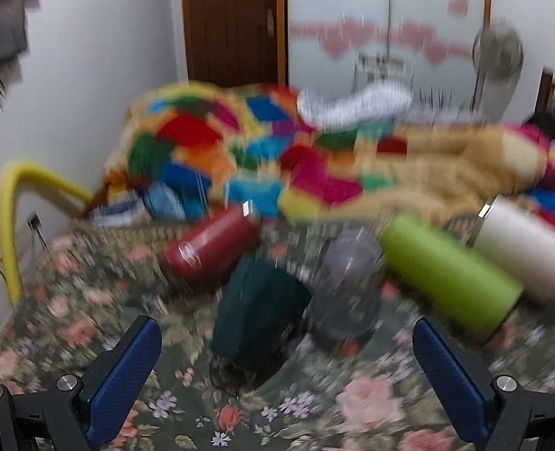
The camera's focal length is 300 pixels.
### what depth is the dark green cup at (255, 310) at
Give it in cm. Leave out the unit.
22.6

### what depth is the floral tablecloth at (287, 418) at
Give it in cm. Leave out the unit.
20.7

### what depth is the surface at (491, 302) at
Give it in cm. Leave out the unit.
21.3

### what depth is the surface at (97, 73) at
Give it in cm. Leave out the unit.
130.6

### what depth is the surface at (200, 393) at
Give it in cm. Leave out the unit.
22.6

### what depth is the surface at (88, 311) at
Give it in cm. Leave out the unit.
32.8

